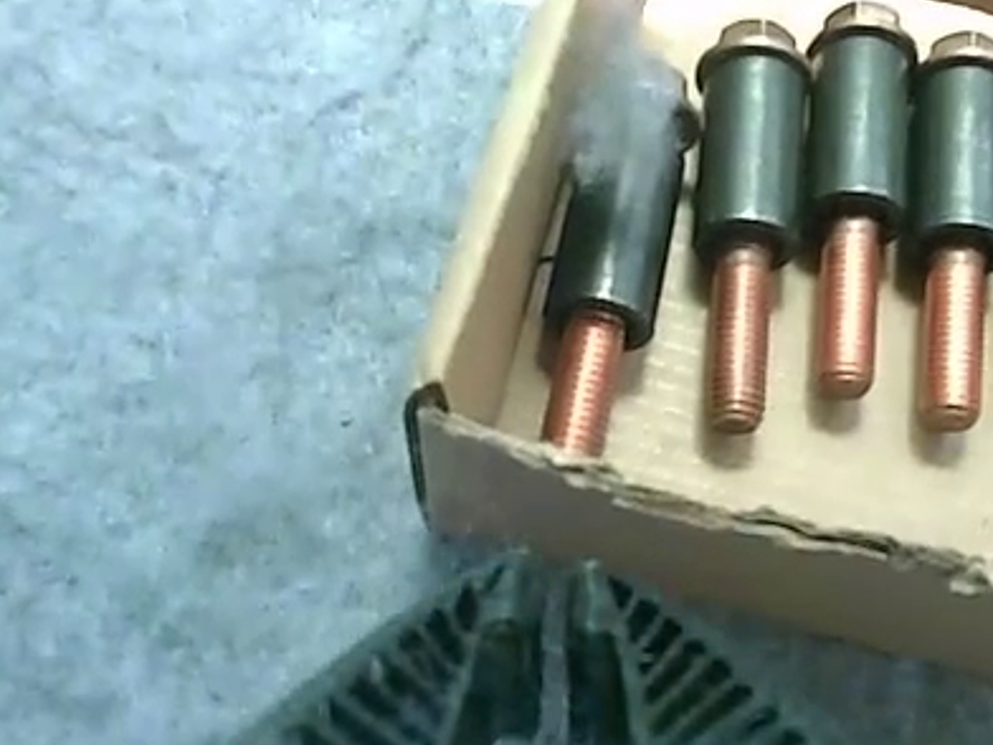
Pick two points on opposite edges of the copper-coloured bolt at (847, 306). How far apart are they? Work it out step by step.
Physical size ≈ 3.1 cm
Endpoints: (840, 400), (855, 218)
Size in the image = sqrt((855 - 840)^2 + (400 - 218)^2) = 183 px
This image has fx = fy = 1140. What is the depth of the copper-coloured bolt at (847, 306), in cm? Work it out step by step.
Distance = focal length * physical size / size in the image = 1140 * 3.1 / 183 = 19.3 cm
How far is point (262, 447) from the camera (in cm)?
17.3
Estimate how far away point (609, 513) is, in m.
0.135
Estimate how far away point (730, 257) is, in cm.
18.6
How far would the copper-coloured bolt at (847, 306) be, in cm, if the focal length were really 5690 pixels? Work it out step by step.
Distance = focal length * physical size / size in the image = 5690 * 3.1 / 183 = 96.4 cm
